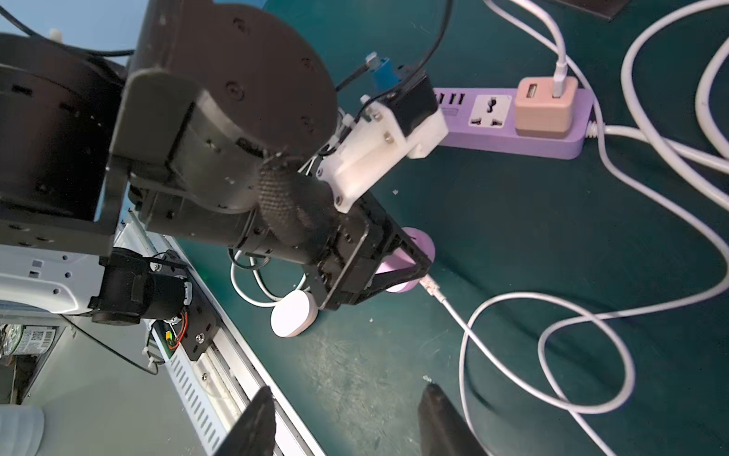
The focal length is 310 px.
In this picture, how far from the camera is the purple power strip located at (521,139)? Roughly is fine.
~12 in
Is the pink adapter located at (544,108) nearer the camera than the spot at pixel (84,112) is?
no
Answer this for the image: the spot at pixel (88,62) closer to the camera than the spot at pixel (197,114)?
no
